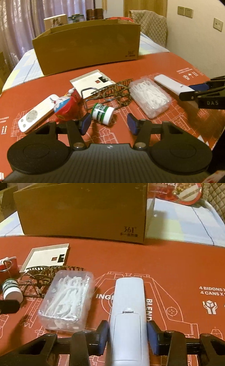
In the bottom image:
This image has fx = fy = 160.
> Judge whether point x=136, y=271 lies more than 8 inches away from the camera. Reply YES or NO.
YES
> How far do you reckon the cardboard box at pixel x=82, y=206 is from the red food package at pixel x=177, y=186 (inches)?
In the real scene, the cardboard box at pixel x=82, y=206 and the red food package at pixel x=177, y=186 are separated by 17.0 inches, point to point.
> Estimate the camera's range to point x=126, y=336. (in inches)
In this image, the depth of point x=126, y=336 is roughly 4.8 inches.
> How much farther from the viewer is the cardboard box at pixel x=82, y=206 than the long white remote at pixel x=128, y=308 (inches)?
Behind the long white remote at pixel x=128, y=308, at a greater camera distance, sits the cardboard box at pixel x=82, y=206, by 6.5 inches.
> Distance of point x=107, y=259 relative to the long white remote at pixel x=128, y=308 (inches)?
The vector from the long white remote at pixel x=128, y=308 to point x=107, y=259 has a length of 6.5 inches.
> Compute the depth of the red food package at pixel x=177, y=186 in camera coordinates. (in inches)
From where the picture was taken, the red food package at pixel x=177, y=186 is about 21.3 inches away.
